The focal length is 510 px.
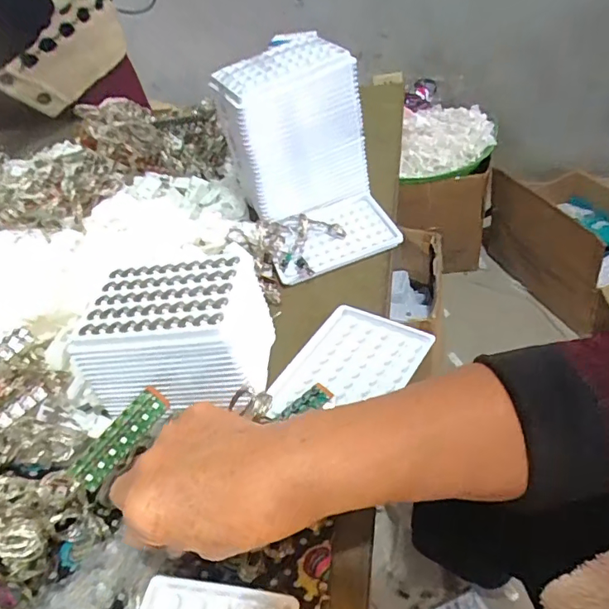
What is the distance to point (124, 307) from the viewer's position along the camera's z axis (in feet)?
1.302

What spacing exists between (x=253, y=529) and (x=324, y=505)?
0.036 metres

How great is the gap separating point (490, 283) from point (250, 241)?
42.90 inches

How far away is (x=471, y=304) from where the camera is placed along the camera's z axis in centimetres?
142.1

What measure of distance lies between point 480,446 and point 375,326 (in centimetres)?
19.1

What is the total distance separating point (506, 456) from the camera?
26.7 cm

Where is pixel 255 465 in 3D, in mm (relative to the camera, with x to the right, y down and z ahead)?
(-25, 80, 254)

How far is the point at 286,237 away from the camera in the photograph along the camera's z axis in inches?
21.59

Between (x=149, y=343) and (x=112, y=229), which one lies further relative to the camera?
(x=112, y=229)

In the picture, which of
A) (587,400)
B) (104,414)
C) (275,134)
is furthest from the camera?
(275,134)

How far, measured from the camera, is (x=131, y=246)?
514 millimetres

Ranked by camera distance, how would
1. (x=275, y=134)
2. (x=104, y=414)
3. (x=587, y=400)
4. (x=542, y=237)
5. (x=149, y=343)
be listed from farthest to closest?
(x=542, y=237), (x=275, y=134), (x=104, y=414), (x=149, y=343), (x=587, y=400)

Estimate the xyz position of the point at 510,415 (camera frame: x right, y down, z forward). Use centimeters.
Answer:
(10.9, 5.9, 26.9)

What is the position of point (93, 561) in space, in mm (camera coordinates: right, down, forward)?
(-140, 170, 338)

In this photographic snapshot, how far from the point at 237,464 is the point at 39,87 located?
36.31 inches

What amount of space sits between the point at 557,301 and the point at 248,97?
1126 millimetres

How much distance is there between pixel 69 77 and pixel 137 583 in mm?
908

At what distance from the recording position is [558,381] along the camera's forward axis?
28.0 centimetres

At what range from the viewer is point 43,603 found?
323mm

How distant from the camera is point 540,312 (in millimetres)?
1371

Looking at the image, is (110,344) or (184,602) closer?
(184,602)

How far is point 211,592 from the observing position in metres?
0.305

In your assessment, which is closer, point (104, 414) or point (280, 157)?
point (104, 414)
